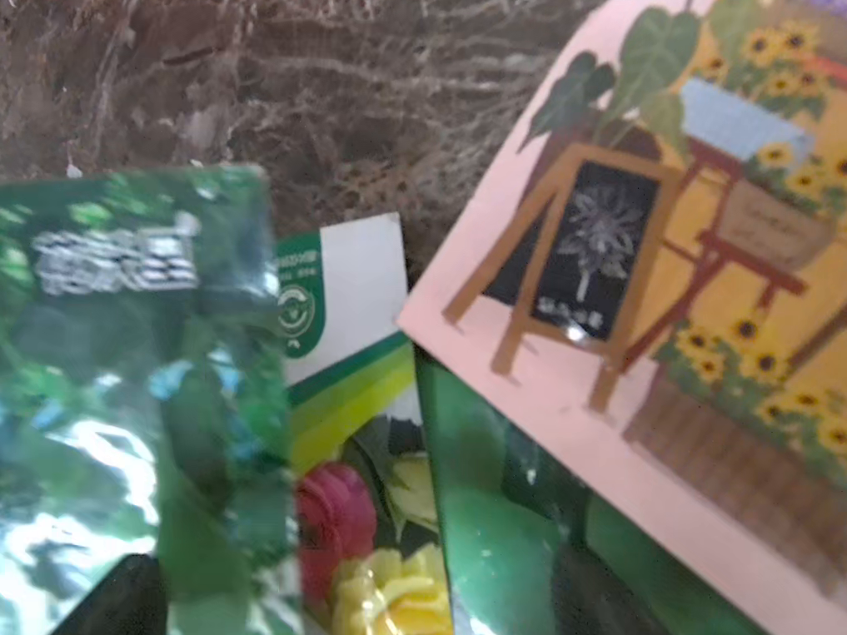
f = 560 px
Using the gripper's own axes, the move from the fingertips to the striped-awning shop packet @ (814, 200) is 62 millimeters to the right, 61 millimeters up and 10 millimeters forward.
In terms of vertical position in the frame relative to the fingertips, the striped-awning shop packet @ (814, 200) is further up.
